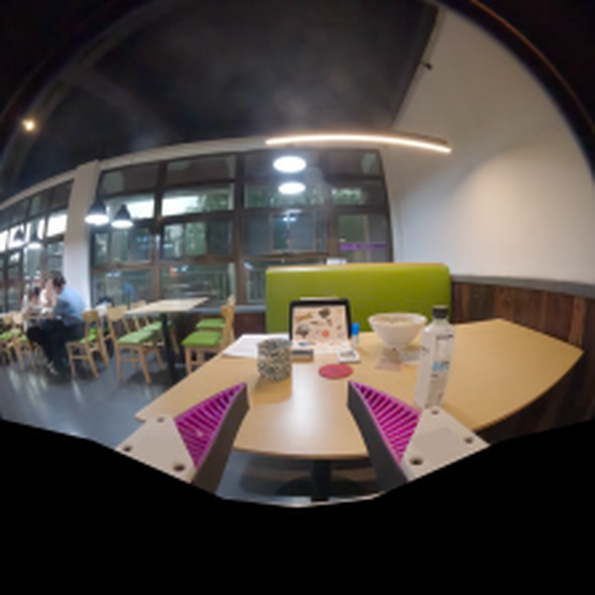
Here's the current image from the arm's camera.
[request] From the camera, how far is the point at [195, 139]?
A) 2.58 metres
B) 5.33 metres
[reply] A) 2.58 metres
[request] Between the point at [301, 293] and the point at [160, 336], which is nearer the lens?
A) the point at [301, 293]
B) the point at [160, 336]
[reply] A) the point at [301, 293]
[request] At what distance from the camera does the point at [482, 304] appear?
A) 1.69 metres
B) 1.04 metres
[reply] B) 1.04 metres
[request] Compute the depth of the point at [115, 251] in camera coordinates.
A) 5.52 metres
B) 10.85 metres
C) 1.43 metres
D) 2.81 metres
[reply] D) 2.81 metres
